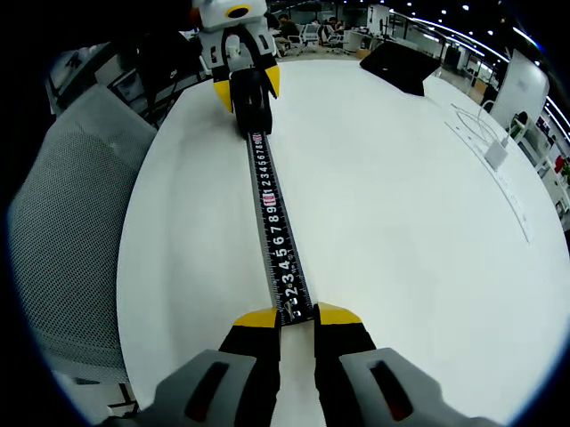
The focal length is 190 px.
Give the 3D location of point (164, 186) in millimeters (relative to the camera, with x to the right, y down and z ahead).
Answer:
(-163, -42, 199)

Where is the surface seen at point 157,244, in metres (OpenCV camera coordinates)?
(-0.140, 0.026, 0.159)

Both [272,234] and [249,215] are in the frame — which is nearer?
[272,234]

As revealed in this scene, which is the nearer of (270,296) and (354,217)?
(270,296)

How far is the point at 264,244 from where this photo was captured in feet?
0.483

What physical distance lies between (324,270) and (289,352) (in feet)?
0.225

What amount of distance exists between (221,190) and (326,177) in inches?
4.32

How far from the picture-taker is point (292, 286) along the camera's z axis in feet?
0.398

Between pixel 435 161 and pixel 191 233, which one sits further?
pixel 435 161

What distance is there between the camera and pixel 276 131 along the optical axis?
0.235m

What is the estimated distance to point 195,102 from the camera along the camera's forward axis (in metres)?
0.335

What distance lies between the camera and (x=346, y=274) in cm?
13.8

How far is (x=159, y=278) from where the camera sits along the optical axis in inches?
5.52

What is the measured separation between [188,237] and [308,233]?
11.3 centimetres

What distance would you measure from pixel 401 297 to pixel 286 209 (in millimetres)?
122

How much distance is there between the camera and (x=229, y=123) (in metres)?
0.257

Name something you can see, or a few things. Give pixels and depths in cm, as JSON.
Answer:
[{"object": "extended blade", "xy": [270, 213], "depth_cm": 15.6}]

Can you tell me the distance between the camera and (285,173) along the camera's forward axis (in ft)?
0.635
